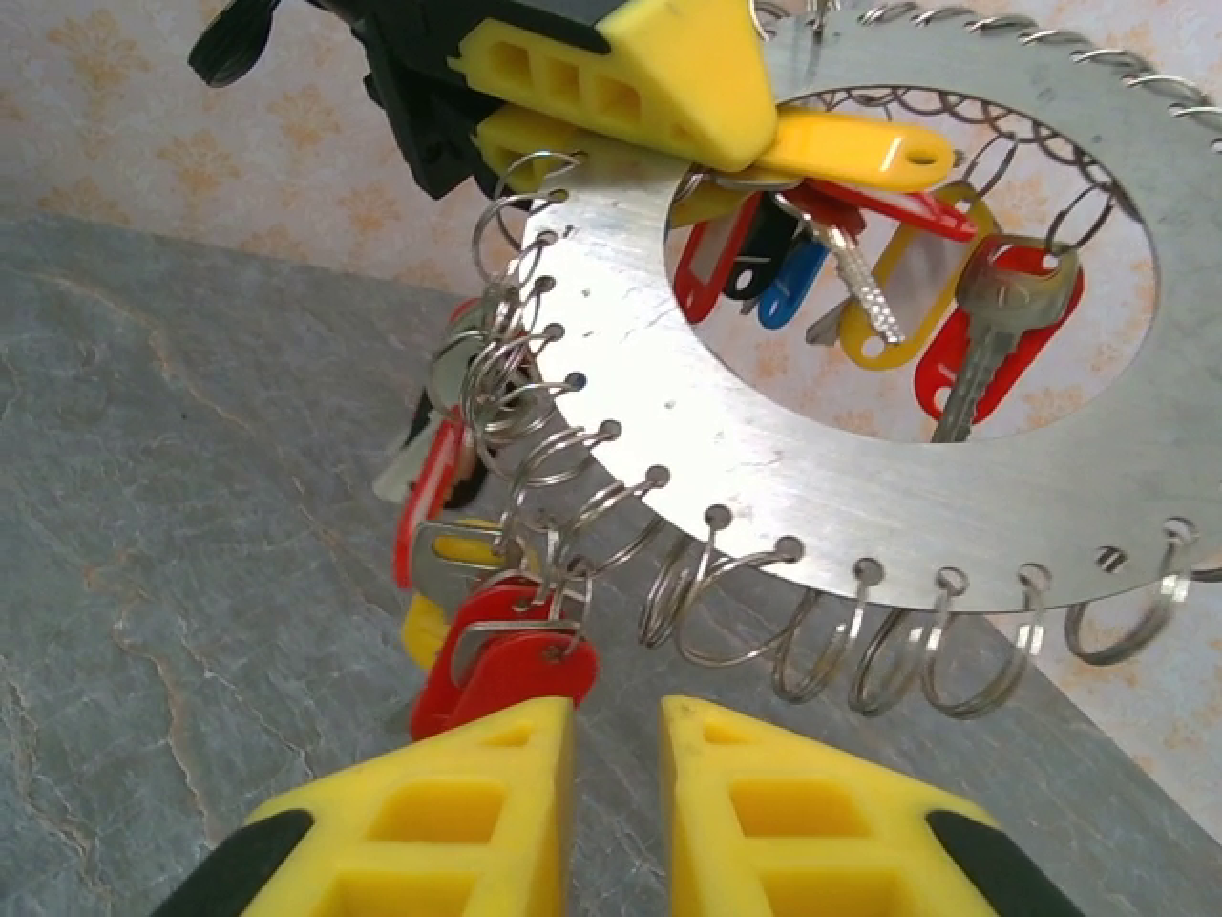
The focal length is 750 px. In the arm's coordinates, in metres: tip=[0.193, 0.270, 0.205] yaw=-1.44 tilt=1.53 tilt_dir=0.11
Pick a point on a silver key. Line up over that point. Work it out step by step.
Silver key: at (1007, 304)
Going straight down, the gripper lands: below the picture
Offset right in the picture: about 0.063 m
Offset up in the picture: about 0.087 m
Picture right, in the arm's axes = (cos(yaw), sin(yaw)) = (cos(-1.44), sin(-1.44)) = (0.130, -0.991)
Picture up, in the arm's axes = (-sin(yaw), cos(yaw)) = (0.991, 0.130)
Move = offset right * picture right + offset up * picture up = 0.063 * (0.130, -0.991) + 0.087 * (0.991, 0.130) = (0.094, -0.051) m
Target = tip + move = (0.193, 0.270) + (0.094, -0.051) = (0.287, 0.219) m
Length of the move = sqrt(0.094^2 + (-0.051)^2) = 0.107 m
Lined up before moving (within 0.02 m)? 0.107 >= 0.02, so no
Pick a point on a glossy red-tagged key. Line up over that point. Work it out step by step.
Glossy red-tagged key: at (936, 373)
Going straight down, the gripper lands: below the picture
Offset right in the picture: about 0.067 m
Offset up in the picture: about 0.101 m
Picture right, in the arm's axes = (cos(yaw), sin(yaw)) = (cos(-1.44), sin(-1.44)) = (0.130, -0.991)
Picture up, in the arm's axes = (-sin(yaw), cos(yaw)) = (0.991, 0.130)
Move = offset right * picture right + offset up * picture up = 0.067 * (0.130, -0.991) + 0.101 * (0.991, 0.130) = (0.109, -0.053) m
Target = tip + move = (0.193, 0.270) + (0.109, -0.053) = (0.302, 0.217) m
Length of the move = sqrt(0.109^2 + (-0.053)^2) = 0.121 m
Lined up before moving (within 0.02 m)? 0.121 >= 0.02, so no
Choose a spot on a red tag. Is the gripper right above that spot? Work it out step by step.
Red tag: at (715, 243)
Going straight down, the gripper lands: below the picture
Offset right in the picture: about 0.007 m
Offset up in the picture: about 0.113 m
Picture right, in the arm's axes = (cos(yaw), sin(yaw)) = (cos(-1.44), sin(-1.44)) = (0.130, -0.991)
Picture up, in the arm's axes = (-sin(yaw), cos(yaw)) = (0.991, 0.130)
Move = offset right * picture right + offset up * picture up = 0.007 * (0.130, -0.991) + 0.113 * (0.991, 0.130) = (0.113, 0.008) m
Target = tip + move = (0.193, 0.270) + (0.113, 0.008) = (0.306, 0.278) m
Length of the move = sqrt(0.113^2 + 0.008^2) = 0.113 m
Lined up (within 0.02 m)? 0.113 >= 0.02, so no
